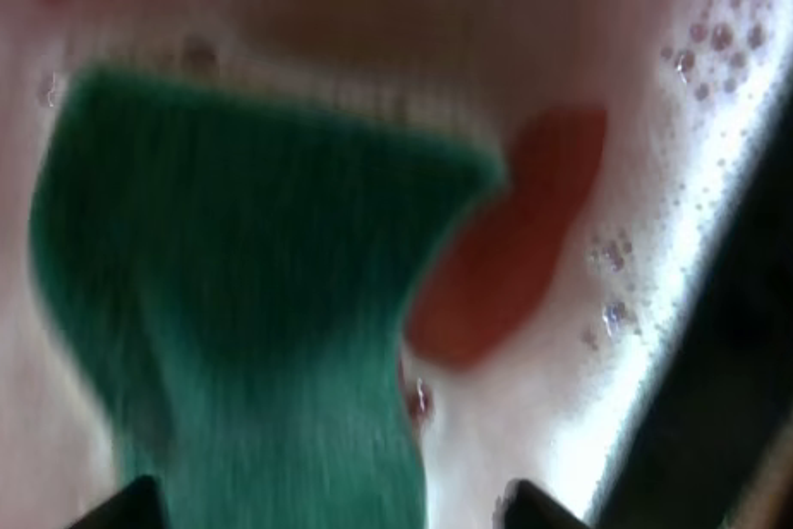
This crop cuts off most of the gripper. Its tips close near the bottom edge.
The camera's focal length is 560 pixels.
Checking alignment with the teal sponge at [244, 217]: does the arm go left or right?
Left.
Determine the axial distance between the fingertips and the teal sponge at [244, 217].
19 mm.
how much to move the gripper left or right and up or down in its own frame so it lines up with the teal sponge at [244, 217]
Left by 14 mm / up by 45 mm.
